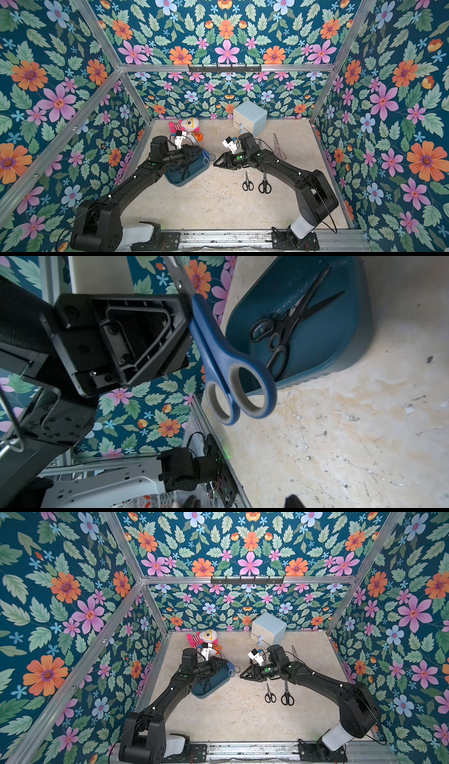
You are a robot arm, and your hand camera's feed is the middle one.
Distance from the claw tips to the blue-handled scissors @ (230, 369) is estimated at 0.07 m.
